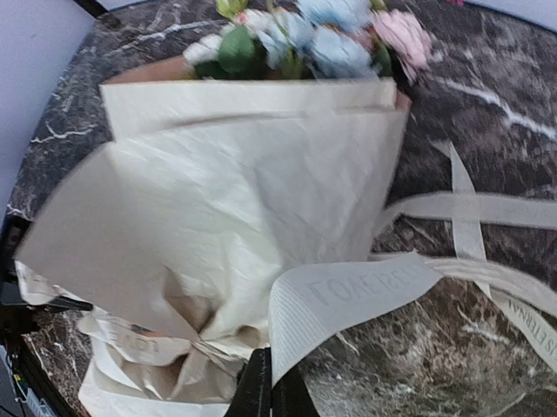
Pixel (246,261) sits 15.6 cm from the camera.
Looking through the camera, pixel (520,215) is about 19.0 cm away.
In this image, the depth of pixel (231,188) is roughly 13.5 cm.
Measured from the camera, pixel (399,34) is 21.0 cm away.
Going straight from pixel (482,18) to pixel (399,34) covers 15.1 cm.
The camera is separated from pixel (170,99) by 14.2 cm.
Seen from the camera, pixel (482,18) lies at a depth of 23.3 cm.
